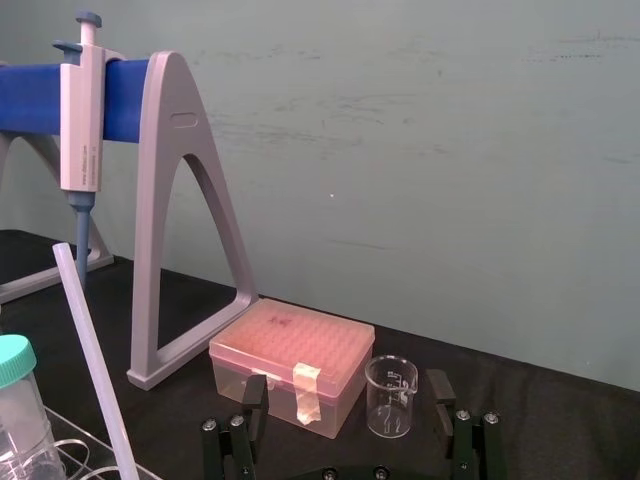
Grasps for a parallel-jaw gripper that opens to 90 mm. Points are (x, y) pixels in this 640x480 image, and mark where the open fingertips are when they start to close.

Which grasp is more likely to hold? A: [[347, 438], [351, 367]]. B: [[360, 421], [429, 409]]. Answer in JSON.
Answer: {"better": "B", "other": "slips"}

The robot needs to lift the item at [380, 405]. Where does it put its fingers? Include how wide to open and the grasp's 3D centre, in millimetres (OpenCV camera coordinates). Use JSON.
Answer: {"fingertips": [[375, 432], [422, 386]], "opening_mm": 63, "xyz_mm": [58, 123, 298]}

